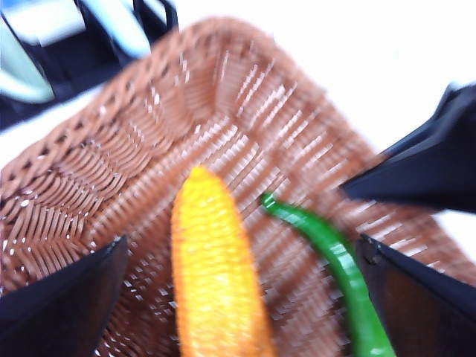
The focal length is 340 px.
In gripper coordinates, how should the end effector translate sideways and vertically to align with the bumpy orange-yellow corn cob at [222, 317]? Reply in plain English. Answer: The sideways and vertical offset from the gripper's axis to the bumpy orange-yellow corn cob at [222, 317] is 1.2 centimetres to the left and 6.3 centimetres down.
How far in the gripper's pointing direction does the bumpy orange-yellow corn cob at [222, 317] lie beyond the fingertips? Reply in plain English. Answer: The bumpy orange-yellow corn cob at [222, 317] is 3.0 centimetres ahead.
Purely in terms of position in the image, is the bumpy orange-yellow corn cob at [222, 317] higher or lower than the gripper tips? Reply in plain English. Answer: The bumpy orange-yellow corn cob at [222, 317] is lower in the image.
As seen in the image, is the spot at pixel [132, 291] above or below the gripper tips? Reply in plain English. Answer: In the image, the spot at pixel [132, 291] is below the gripper tips.
